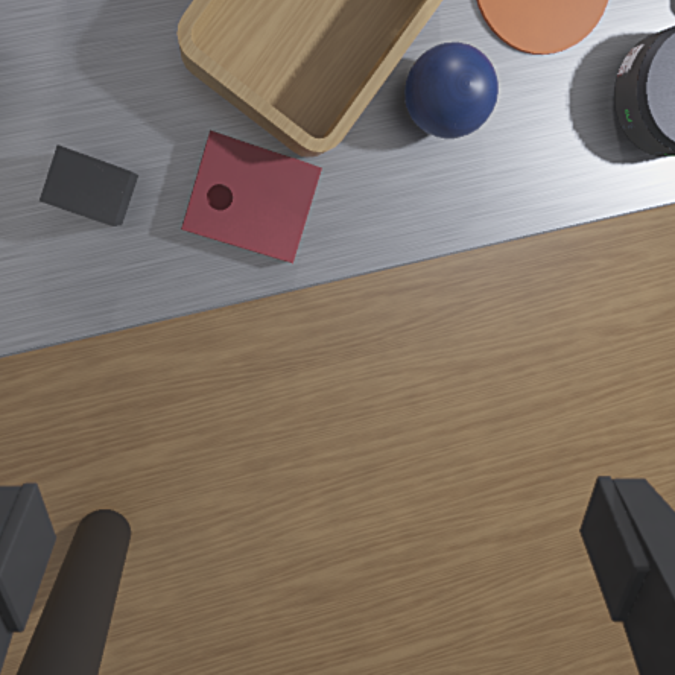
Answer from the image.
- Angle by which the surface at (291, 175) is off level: 0°
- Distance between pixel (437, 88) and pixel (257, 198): 12.4 cm
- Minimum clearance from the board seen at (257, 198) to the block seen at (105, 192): 3.4 cm
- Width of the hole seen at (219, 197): 1.6 cm
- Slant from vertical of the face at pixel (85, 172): 90°
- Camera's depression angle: 76°
